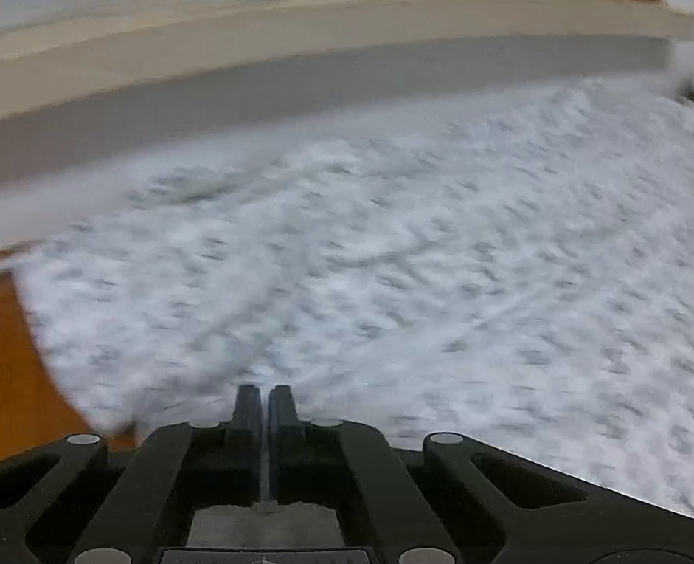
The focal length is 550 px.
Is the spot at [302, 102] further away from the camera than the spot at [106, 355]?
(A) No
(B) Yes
(B) Yes
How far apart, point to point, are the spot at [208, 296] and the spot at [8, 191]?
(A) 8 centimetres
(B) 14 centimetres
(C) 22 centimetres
(B) 14 centimetres
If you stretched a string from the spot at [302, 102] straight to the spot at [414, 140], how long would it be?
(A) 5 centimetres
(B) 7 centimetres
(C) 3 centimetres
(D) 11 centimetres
(B) 7 centimetres
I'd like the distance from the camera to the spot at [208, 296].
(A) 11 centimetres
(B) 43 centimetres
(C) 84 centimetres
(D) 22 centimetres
(D) 22 centimetres
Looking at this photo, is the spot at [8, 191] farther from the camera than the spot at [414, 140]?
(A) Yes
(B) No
(B) No
